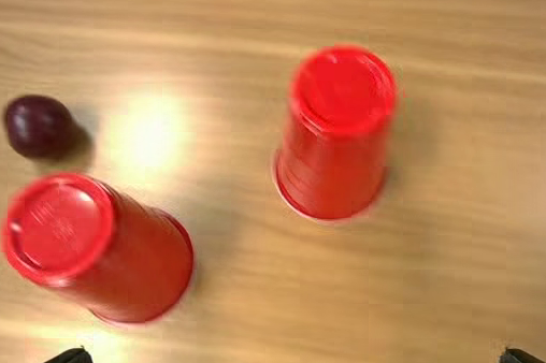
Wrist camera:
6 inches wide hole, the cup at (78, 238) pass or not
yes
If I'm looking through this camera, how far away is the cup at (78, 238) (inches)? Use a full sentence.
The z-distance from the camera to the cup at (78, 238) is 8.8 inches.
How far does the cup at (78, 238) extend at its longest (inches)? Use a full sentence.
The length of the cup at (78, 238) is about 5.3 inches.
